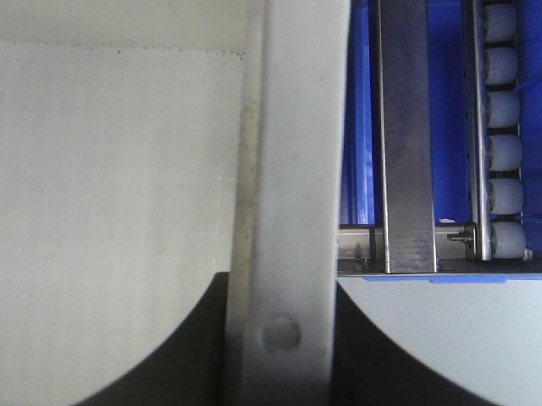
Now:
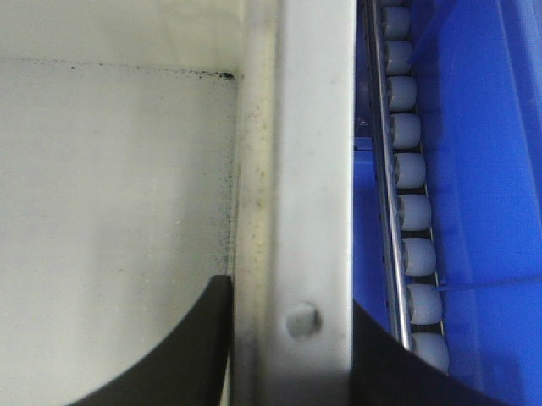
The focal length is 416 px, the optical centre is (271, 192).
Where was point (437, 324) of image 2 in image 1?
[513, 125]
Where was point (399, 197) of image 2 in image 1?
[484, 7]
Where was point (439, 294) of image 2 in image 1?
[518, 98]
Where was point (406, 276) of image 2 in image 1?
[486, 83]
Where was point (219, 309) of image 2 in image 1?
on the gripper
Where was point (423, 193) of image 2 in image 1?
[509, 2]
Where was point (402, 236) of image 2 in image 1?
[485, 46]
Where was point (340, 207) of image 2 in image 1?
moved
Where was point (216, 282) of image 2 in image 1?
on the gripper
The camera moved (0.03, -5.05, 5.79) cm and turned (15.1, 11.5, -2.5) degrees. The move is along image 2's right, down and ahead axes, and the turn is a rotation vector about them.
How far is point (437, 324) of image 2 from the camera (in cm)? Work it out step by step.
Same point in image 1: (513, 125)
Lens distortion: small
Without the rotation = (513, 125) rotated by (-15.1, -11.5, 2.5) degrees = (411, 245)
Parallax in y = 245 - 324 = -79 px
Pixels from centre = 245 - 192 = 53 px
Depth = (focal length * move down - pixels from centre * move ahead) / parallax = (416 * (-5.05) - 53 * 5.79) / (-79) = (-2100.8 - 306.87) / (-79) = -2407.67 / (-79) = 30.5 cm
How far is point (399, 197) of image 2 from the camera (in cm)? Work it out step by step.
Same point in image 1: (484, 7)
Lens distortion: small
Without the rotation = (484, 7) rotated by (-15.1, -11.5, 2.5) degrees = (381, 142)
Parallax in y = 142 - 197 = -55 px
Pixels from centre = 142 - 192 = -50 px
Depth = (focal length * move down - pixels from centre * move ahead) / parallax = (416 * (-5.05) - (-50) * 5.79) / (-55) = (-2100.8 - (-289.5)) / (-55) = -1811.3 / (-55) = 32.9 cm
